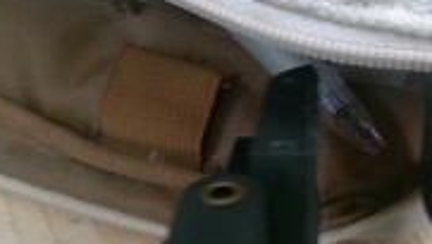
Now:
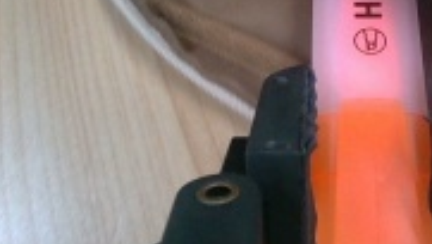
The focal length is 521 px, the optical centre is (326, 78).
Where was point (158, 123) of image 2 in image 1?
out of view
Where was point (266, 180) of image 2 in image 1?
on the gripper
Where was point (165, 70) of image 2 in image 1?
out of view
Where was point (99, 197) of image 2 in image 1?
out of view
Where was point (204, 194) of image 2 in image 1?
on the gripper
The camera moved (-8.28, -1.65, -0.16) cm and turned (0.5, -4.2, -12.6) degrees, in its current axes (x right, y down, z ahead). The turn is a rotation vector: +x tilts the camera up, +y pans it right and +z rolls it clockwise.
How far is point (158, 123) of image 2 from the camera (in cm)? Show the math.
Same point in image 1: out of view, so can't triangulate
Depth by eye ≈ 14.0 cm
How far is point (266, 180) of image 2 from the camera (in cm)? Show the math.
Same point in image 1: it moves with the camera, so can't triangulate
Depth by eye ≈ 6.9 cm
